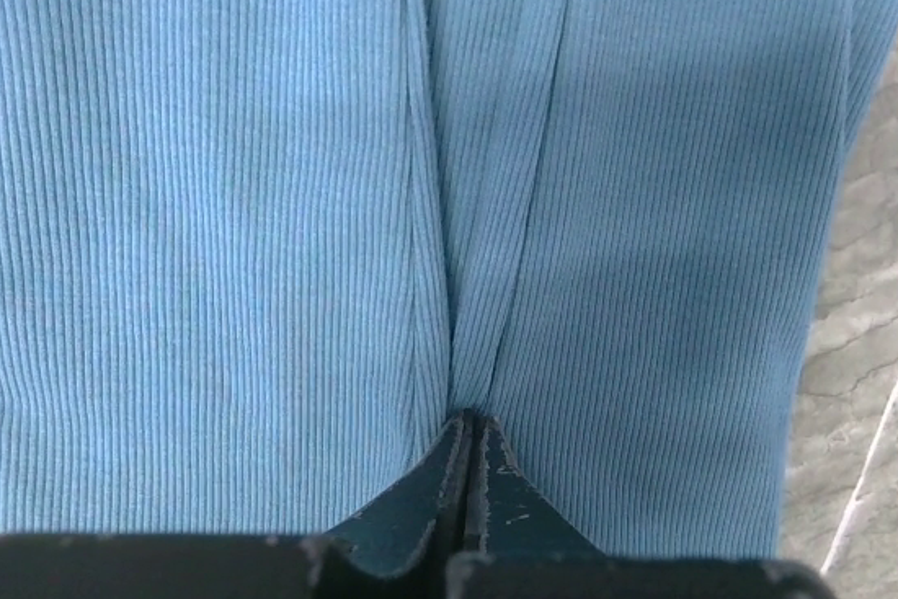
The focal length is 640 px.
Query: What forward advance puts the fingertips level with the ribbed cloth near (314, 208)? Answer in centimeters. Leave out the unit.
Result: 2.5
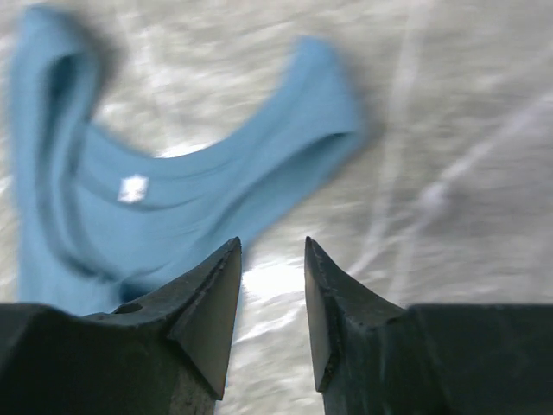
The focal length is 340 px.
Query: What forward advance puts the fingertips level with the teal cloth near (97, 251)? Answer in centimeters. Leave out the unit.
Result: 5.1
